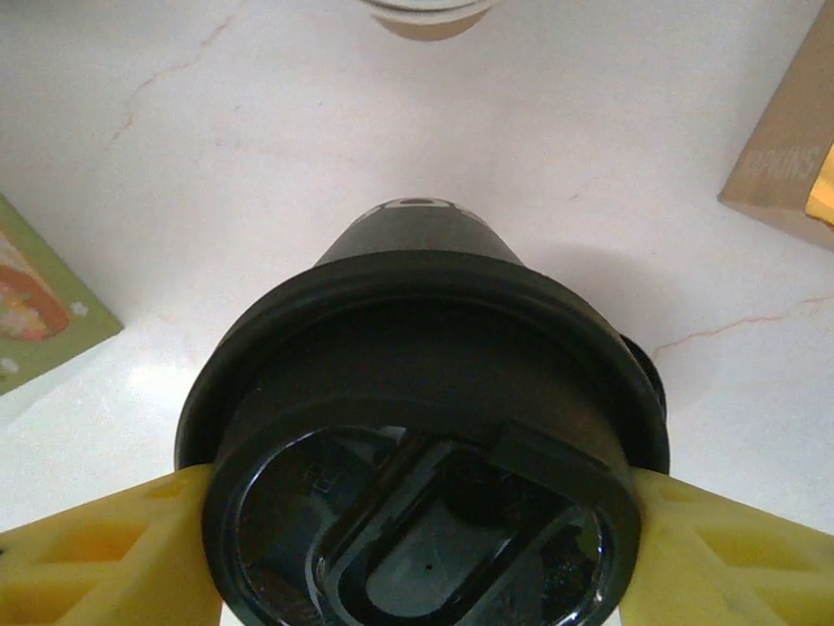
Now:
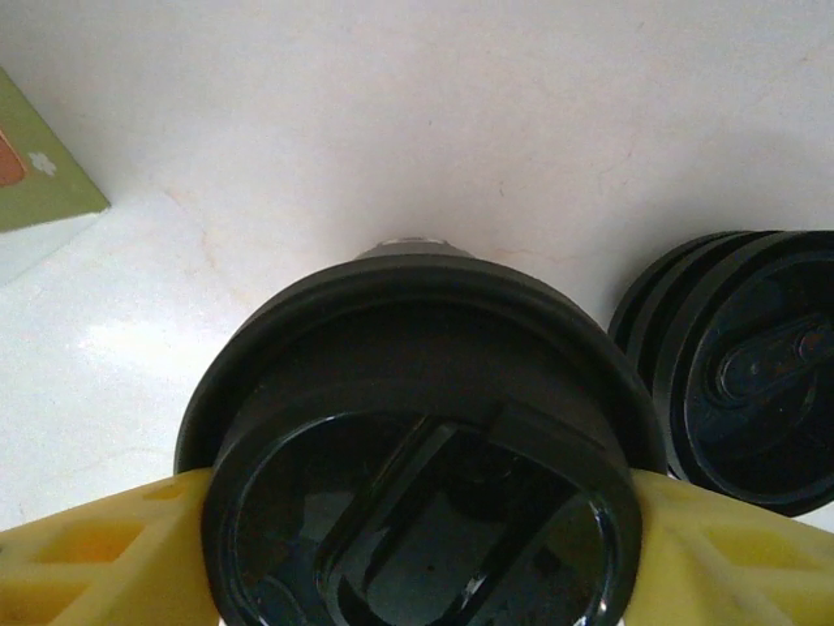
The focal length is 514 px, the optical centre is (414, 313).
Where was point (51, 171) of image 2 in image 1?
[85, 312]
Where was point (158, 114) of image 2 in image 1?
[150, 268]
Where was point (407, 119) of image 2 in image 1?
[312, 259]
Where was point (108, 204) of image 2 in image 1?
[123, 327]
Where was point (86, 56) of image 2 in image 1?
[103, 237]
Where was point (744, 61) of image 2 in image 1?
[536, 204]
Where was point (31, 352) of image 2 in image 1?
[78, 427]
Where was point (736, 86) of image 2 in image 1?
[534, 220]
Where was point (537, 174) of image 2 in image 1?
hidden
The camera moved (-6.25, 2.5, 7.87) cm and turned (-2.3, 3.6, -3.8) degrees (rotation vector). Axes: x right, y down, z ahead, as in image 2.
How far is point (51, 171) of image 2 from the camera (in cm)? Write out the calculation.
Same point in image 1: (85, 312)
Lens distortion: small
Without the rotation = (85, 312) rotated by (2.3, -3.6, 3.8) degrees = (38, 267)
Shift in y = 267 - 171 = 96 px
Pixels from centre = 267 - 313 = -46 px
Depth = (focal length * move down - pixels from centre * move ahead) / shift = (514 * 2.5 - (-46) * 7.87) / 96 = (1285 - (-362.02)) / 96 = 1647.02 / 96 = 17.2 cm
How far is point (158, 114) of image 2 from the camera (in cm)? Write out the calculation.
Same point in image 1: (150, 268)
Lens distortion: small
Without the rotation = (150, 268) rotated by (2.3, -3.6, 3.8) degrees = (111, 226)
Shift in y = 226 - 114 = 112 px
Pixels from centre = 226 - 313 = -87 px
Depth = (focal length * move down - pixels from centre * move ahead) / shift = (514 * 2.5 - (-87) * 7.87) / 112 = (1285 - (-684.69)) / 112 = 1969.69 / 112 = 17.6 cm
